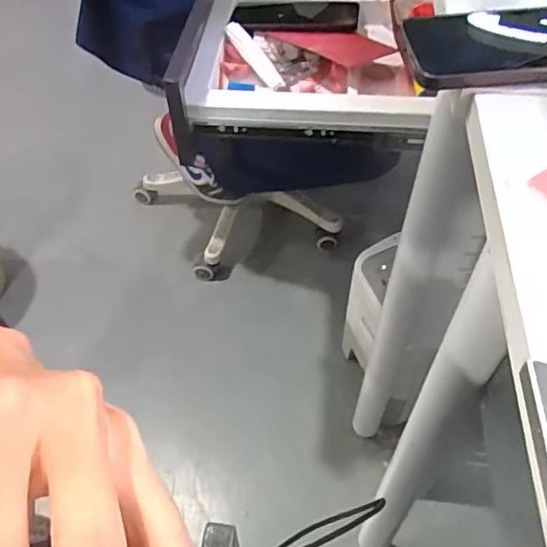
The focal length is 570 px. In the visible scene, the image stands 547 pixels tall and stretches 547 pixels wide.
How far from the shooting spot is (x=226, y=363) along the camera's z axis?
50.31 inches

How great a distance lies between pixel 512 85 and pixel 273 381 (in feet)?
3.10

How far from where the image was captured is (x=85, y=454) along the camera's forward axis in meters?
0.16

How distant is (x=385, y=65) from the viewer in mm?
644

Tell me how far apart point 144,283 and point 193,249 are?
16.6 centimetres

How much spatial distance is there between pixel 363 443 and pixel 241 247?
0.54 m

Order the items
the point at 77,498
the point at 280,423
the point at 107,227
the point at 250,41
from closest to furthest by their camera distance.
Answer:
the point at 77,498 < the point at 250,41 < the point at 280,423 < the point at 107,227

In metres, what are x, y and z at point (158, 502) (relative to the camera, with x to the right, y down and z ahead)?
(-0.034, 0.067, 0.172)

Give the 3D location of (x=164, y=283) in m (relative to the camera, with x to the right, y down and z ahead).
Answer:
(-0.261, 0.023, 1.361)

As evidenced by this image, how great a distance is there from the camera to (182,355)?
130.6 cm

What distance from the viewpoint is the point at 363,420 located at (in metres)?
1.04

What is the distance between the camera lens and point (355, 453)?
42.88 inches

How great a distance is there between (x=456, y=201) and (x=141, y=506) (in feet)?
1.55

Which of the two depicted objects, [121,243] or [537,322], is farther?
[121,243]

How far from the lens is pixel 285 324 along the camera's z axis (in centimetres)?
125.6

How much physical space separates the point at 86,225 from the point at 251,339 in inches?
24.40

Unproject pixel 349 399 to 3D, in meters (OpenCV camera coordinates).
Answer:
(0.152, 0.249, 1.149)

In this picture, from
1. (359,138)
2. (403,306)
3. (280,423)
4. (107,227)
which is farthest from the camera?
(107,227)

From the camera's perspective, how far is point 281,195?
136.1cm

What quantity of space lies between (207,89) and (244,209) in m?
0.79

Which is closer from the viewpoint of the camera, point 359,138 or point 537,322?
point 537,322

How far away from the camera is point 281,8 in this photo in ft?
2.40

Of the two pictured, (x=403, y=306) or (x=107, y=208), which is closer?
(x=403, y=306)
